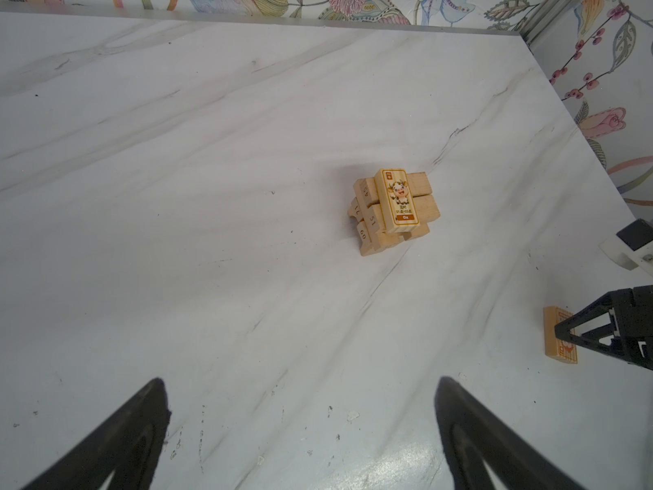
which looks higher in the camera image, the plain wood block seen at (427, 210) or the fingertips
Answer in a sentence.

The plain wood block seen at (427, 210) is higher in the camera image.

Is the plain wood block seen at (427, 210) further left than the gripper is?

no

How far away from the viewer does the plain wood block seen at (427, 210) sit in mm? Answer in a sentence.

It's about 291 mm away.

